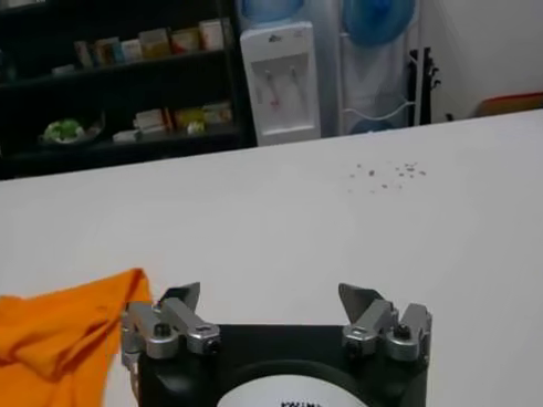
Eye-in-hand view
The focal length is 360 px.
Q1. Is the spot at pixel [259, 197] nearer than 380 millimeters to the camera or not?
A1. nope

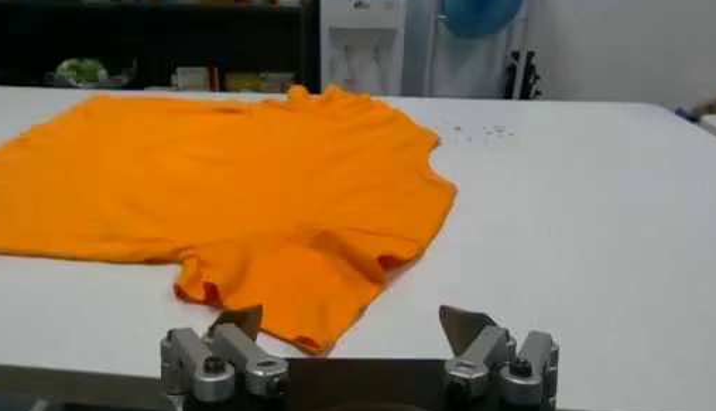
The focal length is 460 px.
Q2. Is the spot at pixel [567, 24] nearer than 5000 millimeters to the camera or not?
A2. yep

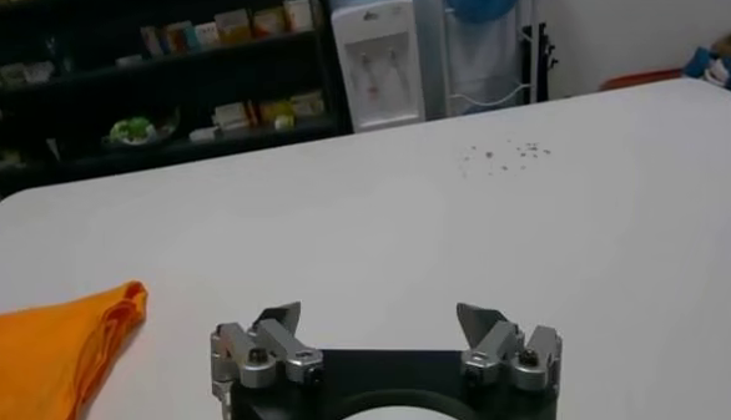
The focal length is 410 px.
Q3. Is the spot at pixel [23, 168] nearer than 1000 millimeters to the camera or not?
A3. nope

